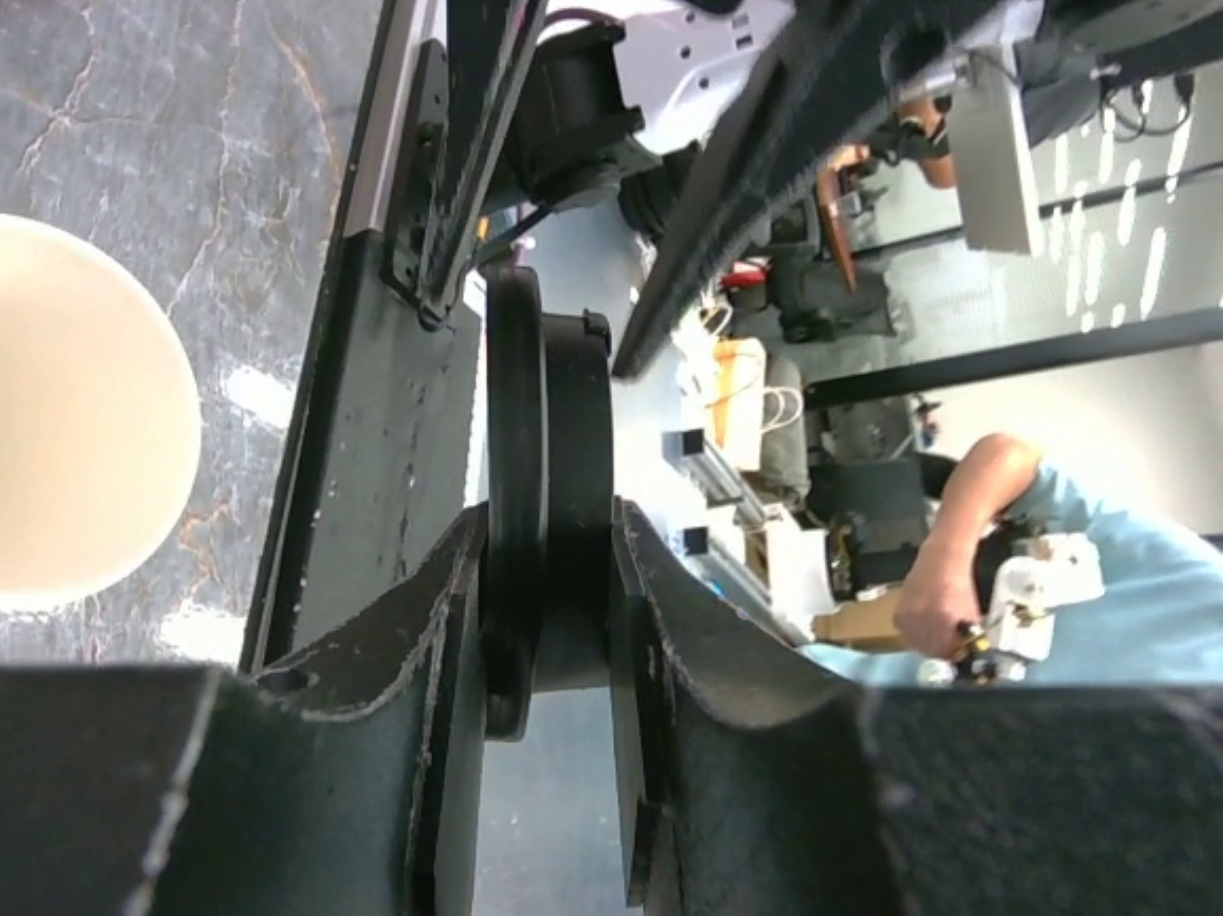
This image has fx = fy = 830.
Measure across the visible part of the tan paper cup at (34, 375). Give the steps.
True size ≈ 8.7 cm
Endpoints: (34, 223), (34, 608)
Apparent size = 608 - 223 = 385 px
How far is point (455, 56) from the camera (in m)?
0.13
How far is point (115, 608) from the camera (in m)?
0.29
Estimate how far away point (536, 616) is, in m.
0.12
